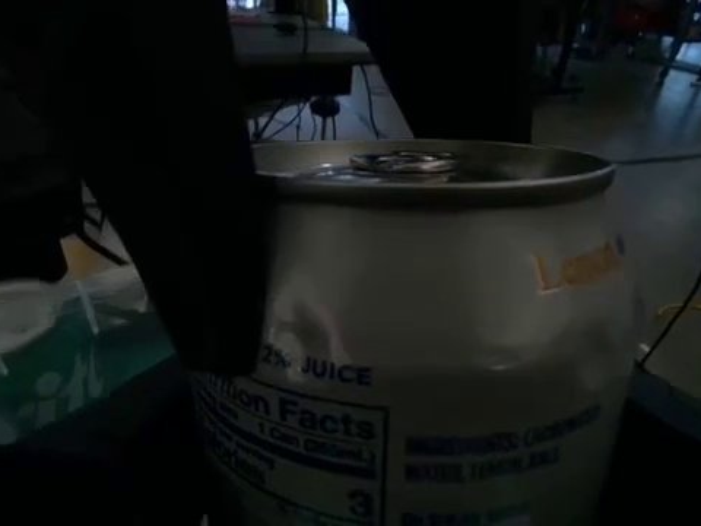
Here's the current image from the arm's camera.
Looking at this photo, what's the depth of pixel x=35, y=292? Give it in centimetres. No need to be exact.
~21 cm
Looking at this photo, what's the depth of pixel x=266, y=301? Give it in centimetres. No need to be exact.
~6 cm
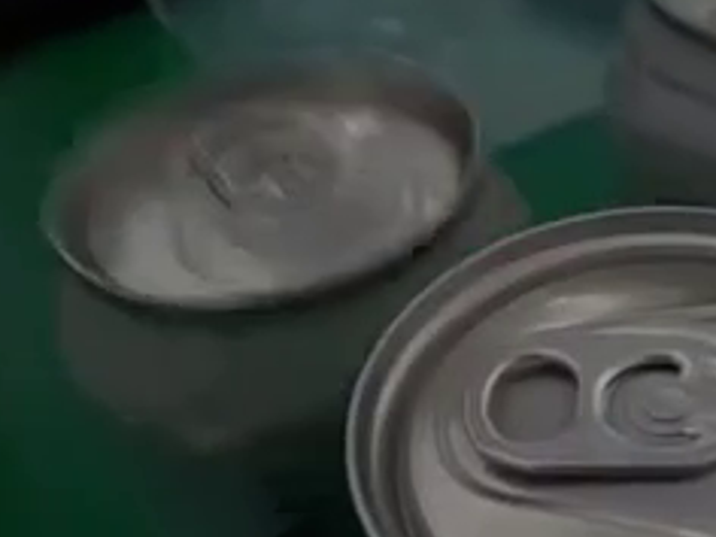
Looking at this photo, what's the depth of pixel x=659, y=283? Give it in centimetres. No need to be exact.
~9 cm
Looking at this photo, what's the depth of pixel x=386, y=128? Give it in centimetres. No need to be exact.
~14 cm
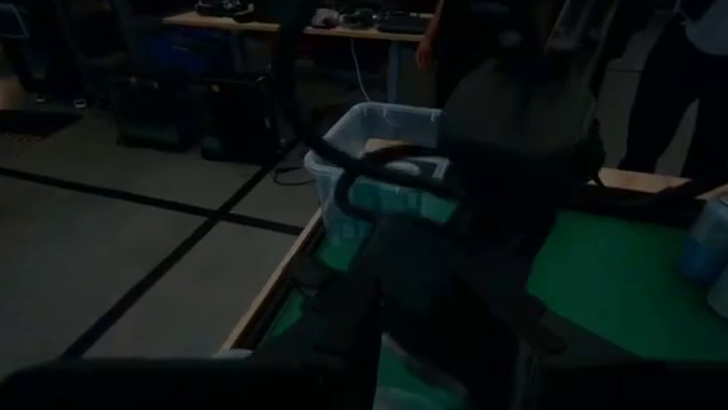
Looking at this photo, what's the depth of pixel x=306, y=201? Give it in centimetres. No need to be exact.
~226 cm
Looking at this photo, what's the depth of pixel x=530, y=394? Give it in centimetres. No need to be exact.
~6 cm
